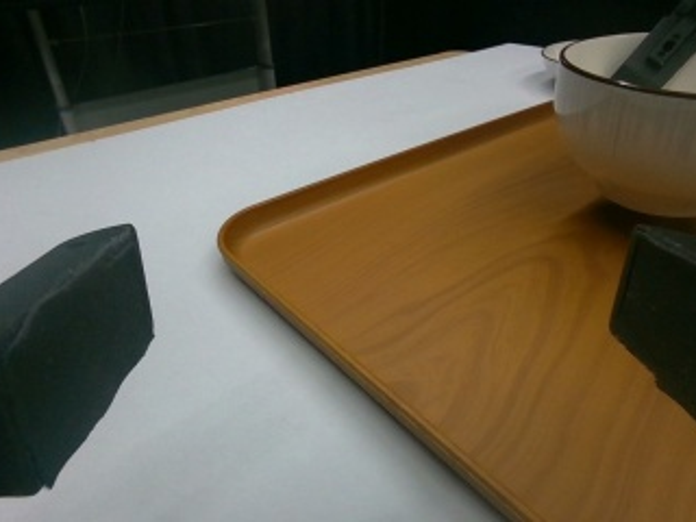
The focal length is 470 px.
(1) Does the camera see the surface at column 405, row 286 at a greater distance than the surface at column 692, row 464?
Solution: Yep
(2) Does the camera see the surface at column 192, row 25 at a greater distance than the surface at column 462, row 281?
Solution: Yep
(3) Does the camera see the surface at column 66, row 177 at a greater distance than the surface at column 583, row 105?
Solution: Yep
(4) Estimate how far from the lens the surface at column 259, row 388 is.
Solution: 16.6cm
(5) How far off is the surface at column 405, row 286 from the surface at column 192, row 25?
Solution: 147.4cm
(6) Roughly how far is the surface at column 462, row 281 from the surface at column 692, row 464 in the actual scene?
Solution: 10.4cm
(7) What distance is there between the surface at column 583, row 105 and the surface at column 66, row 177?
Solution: 32.7cm
